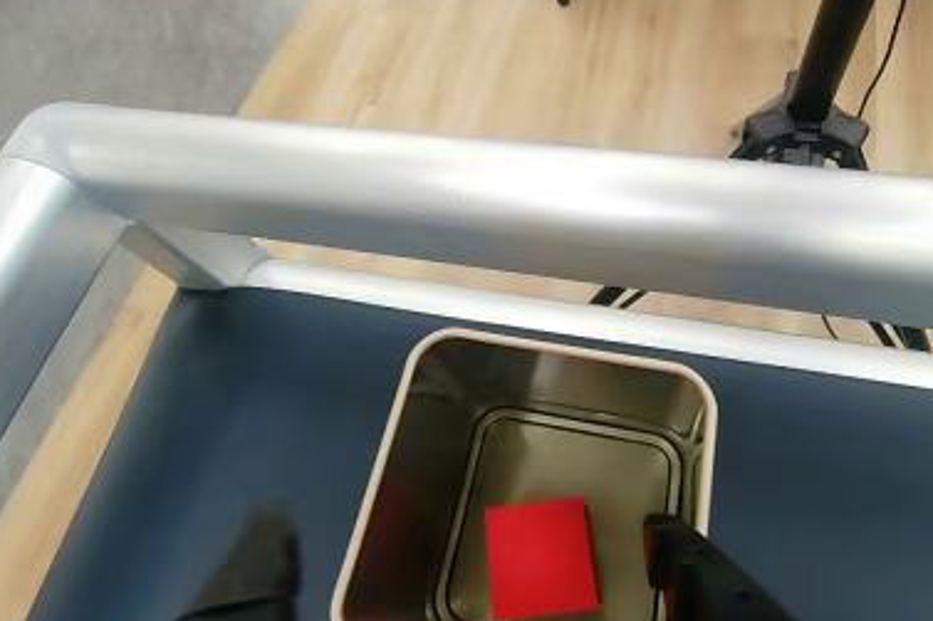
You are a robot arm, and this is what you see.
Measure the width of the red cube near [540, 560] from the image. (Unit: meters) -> It measures about 0.030 meters.
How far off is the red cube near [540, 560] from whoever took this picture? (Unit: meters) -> Close to 0.174 meters.
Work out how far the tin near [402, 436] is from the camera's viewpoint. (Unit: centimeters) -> Close to 14.9 centimeters.
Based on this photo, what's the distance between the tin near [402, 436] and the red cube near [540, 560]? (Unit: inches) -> Best guess: 2.3 inches.
